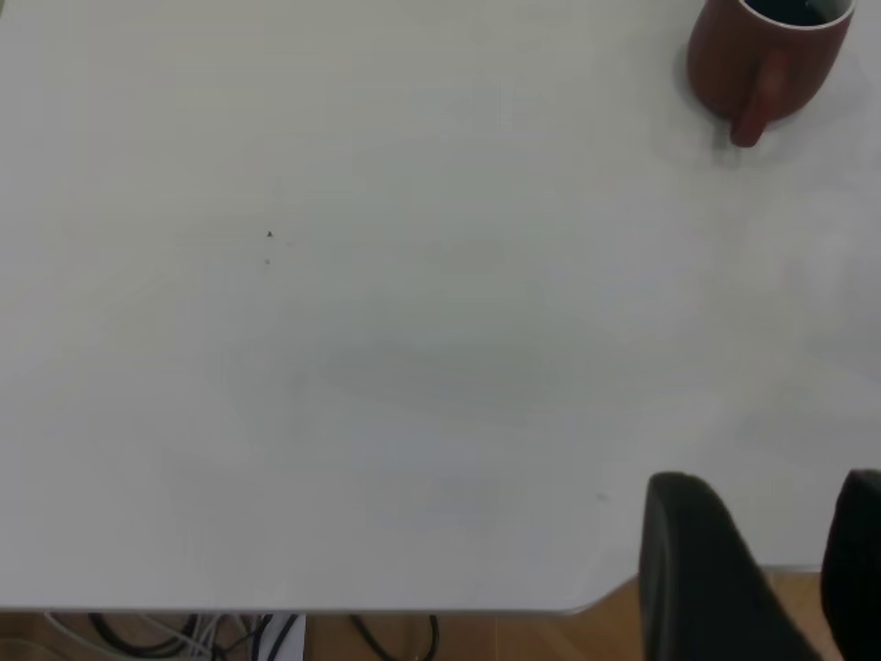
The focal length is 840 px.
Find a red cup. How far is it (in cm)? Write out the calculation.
Position in the image: (764, 54)
Edges: (687, 73), (828, 73)
Size in pixels = 828 - 687 = 141 px
True size ~ 9.0 cm
Distance = focal length * true size / size in pixels = 840 * 9.0 / 141 = 53.6 cm
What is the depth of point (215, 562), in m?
0.446
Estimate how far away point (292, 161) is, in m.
0.557
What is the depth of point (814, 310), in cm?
51.7
